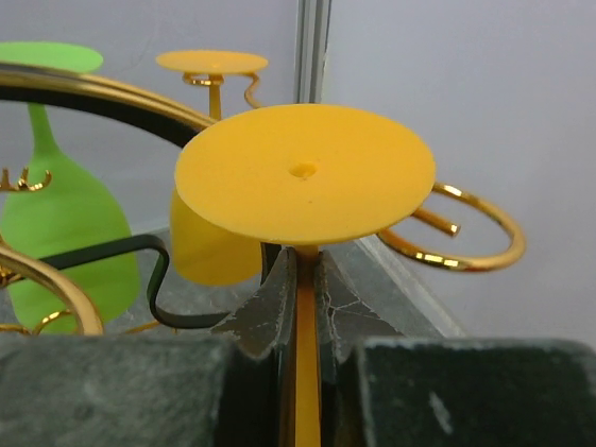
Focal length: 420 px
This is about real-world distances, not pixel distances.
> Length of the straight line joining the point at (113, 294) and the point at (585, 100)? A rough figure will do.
approx. 337 millimetres
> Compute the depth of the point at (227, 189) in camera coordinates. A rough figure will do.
approx. 113 millimetres
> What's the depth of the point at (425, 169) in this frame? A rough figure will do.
approx. 116 millimetres
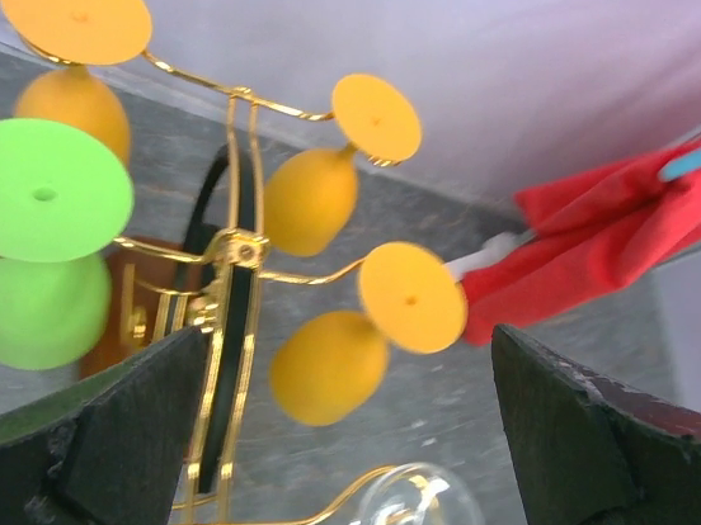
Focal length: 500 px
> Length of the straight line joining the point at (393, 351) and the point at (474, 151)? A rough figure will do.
approx. 281 millimetres
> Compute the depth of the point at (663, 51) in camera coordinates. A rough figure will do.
approx. 497 millimetres
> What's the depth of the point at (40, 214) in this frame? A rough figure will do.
approx. 218 millimetres
